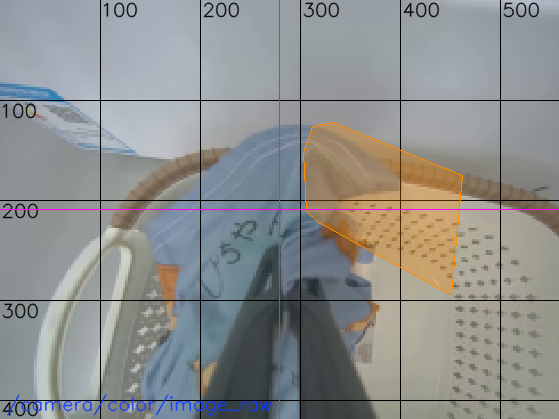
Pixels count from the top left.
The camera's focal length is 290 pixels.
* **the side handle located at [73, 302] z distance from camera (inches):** 5.6
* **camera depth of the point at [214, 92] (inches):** 6.1
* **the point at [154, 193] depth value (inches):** 6.5
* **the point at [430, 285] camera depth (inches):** 10.4
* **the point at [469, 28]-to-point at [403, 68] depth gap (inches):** 0.9
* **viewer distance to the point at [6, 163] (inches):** 12.7
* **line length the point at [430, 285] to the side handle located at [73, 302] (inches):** 10.7
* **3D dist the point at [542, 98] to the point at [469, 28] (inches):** 2.3
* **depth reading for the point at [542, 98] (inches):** 4.6
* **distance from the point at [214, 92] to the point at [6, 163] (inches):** 12.6
